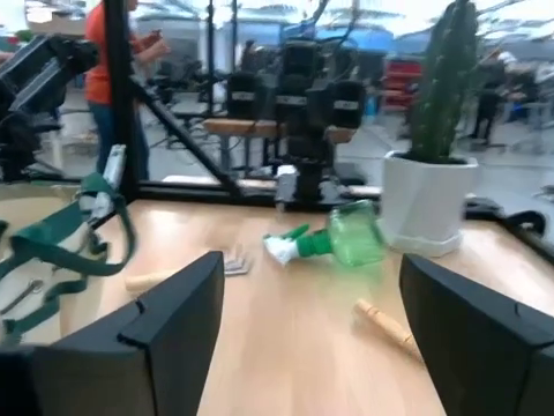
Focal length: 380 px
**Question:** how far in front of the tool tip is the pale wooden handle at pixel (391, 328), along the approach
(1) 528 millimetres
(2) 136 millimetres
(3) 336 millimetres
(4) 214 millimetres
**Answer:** (4) 214 millimetres

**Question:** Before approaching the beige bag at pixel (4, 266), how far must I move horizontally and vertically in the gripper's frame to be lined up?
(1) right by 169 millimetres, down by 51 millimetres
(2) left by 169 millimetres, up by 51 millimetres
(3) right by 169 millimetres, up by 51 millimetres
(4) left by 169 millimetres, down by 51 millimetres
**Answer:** (4) left by 169 millimetres, down by 51 millimetres

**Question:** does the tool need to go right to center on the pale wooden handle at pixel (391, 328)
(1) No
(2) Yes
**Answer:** (2) Yes

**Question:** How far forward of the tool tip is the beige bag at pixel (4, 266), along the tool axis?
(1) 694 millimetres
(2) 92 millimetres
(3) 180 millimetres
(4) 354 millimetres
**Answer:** (2) 92 millimetres

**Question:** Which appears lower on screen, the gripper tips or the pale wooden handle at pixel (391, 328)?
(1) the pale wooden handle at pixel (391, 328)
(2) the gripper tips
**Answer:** (1) the pale wooden handle at pixel (391, 328)

